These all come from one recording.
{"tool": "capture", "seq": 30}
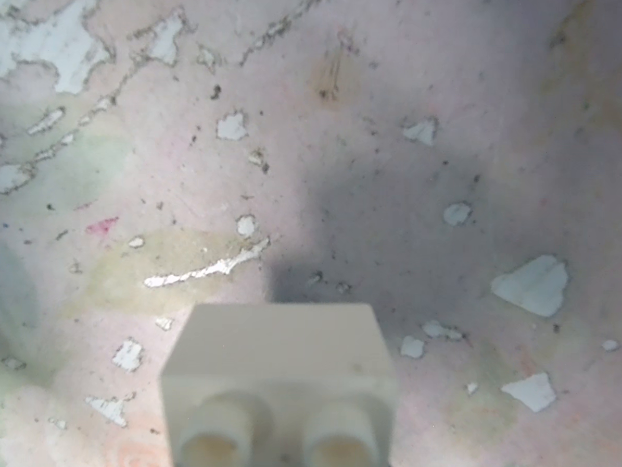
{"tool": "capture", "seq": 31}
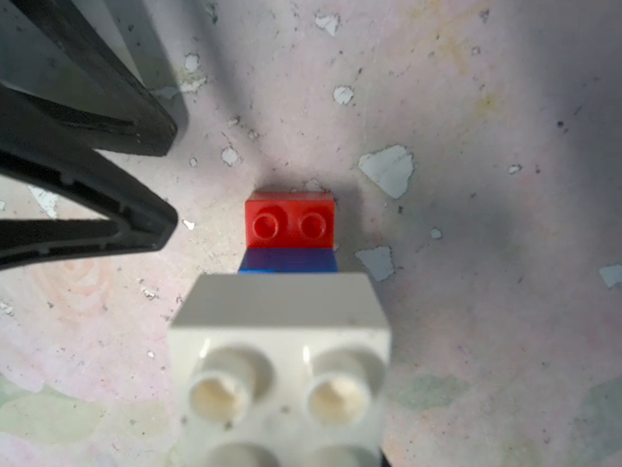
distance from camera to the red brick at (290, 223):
0.124m.
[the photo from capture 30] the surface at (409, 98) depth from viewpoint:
0.090m.
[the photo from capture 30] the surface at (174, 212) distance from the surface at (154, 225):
0.007m.
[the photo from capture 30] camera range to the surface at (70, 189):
0.093m.
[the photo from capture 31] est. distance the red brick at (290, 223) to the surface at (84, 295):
0.103m.
